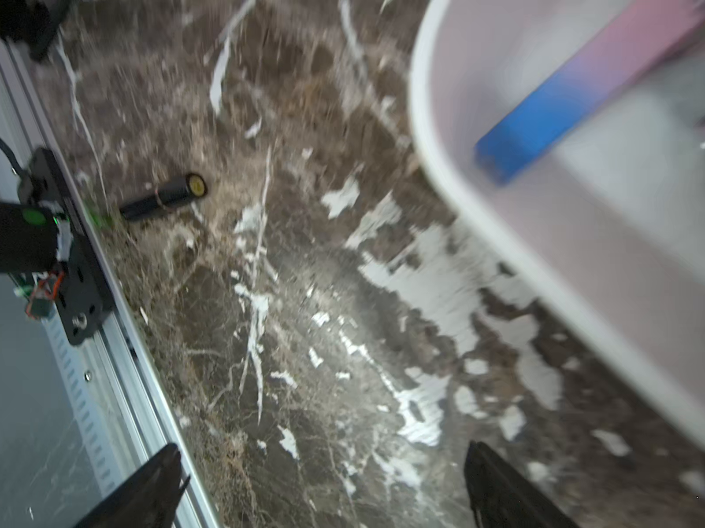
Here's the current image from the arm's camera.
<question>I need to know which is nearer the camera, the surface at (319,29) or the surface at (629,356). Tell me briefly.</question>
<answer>The surface at (629,356) is nearer the lens.</answer>
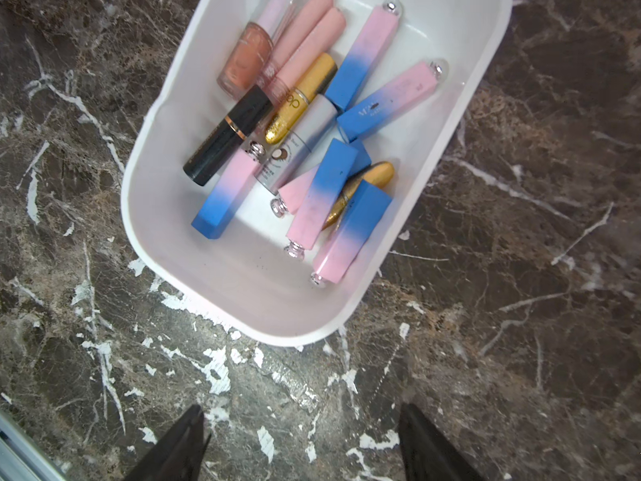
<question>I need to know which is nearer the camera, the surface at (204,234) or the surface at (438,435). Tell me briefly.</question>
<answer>The surface at (438,435) is nearer the lens.</answer>
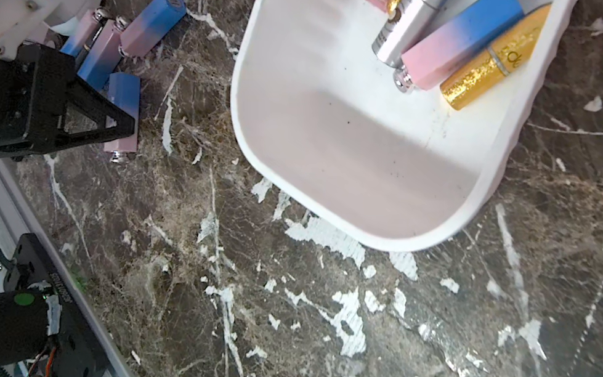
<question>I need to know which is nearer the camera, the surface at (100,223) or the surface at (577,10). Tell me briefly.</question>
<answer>The surface at (577,10) is nearer the lens.</answer>
